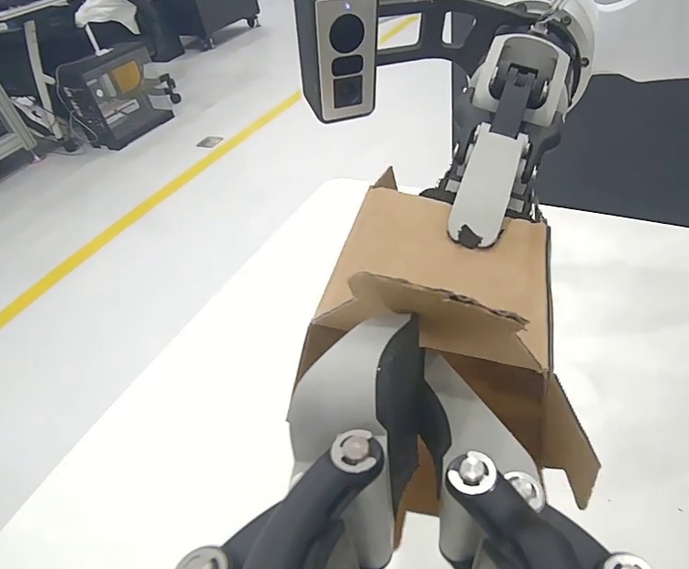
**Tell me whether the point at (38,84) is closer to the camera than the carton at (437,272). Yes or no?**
No.

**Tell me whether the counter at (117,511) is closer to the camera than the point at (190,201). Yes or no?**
Yes.

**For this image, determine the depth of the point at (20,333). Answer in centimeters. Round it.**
Roughly 170 cm.

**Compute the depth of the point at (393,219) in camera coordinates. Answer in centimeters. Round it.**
Roughly 19 cm.

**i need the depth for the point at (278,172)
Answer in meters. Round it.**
Roughly 2.30 m.

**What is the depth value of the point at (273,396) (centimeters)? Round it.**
Roughly 45 cm.

